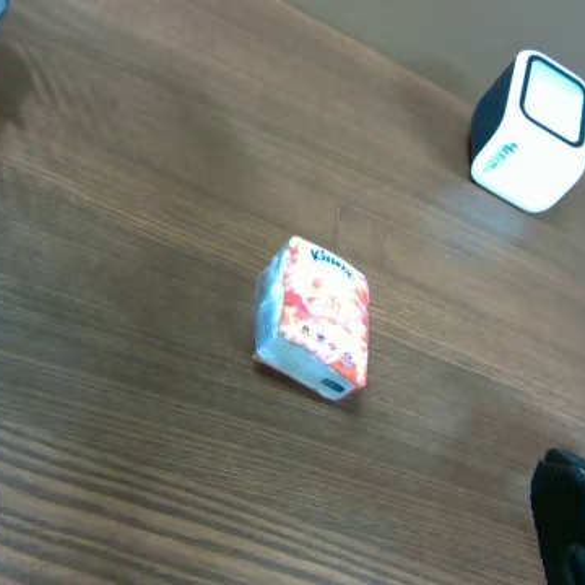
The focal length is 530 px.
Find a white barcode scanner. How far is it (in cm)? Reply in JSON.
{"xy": [532, 116], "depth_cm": 45.0}
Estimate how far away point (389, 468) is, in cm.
26.2
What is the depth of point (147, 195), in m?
0.299
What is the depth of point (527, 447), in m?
0.311
